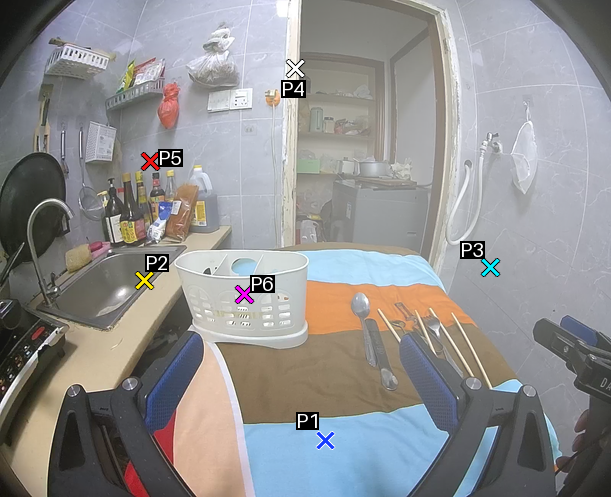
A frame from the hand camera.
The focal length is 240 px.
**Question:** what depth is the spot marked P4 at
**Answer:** 0.924 metres.

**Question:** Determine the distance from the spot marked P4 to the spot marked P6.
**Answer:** 1.190 metres.

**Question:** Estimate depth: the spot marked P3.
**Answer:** 1.014 metres.

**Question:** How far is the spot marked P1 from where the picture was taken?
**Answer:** 0.216 metres.

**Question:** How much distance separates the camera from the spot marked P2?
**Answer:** 0.582 metres.

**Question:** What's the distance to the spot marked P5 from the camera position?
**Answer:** 1.134 metres.

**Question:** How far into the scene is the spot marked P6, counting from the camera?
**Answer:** 0.332 metres.

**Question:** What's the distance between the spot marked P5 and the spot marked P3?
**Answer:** 2.111 metres.

